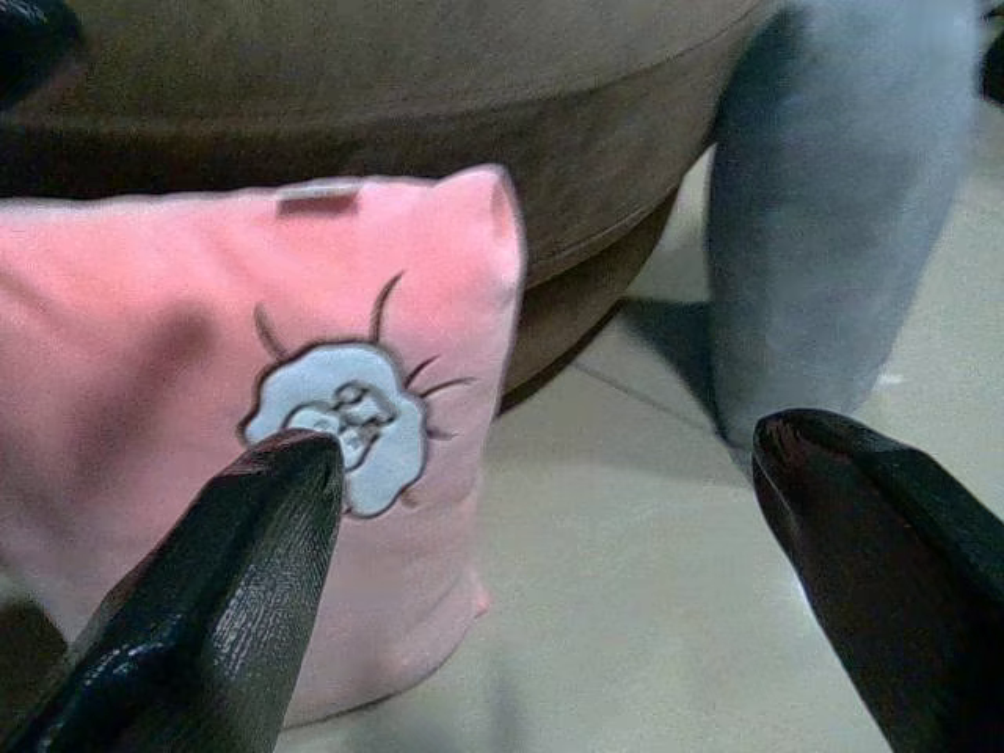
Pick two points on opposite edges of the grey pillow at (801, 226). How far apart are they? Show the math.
Physical span ≈ 16.1 cm
Edges: (708, 216), (936, 242)
Apparent span = √((936 - 708)² + (242 - 216)²) = 229 px
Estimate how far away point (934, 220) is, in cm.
44.6
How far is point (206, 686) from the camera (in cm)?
6.1
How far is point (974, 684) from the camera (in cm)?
6.1
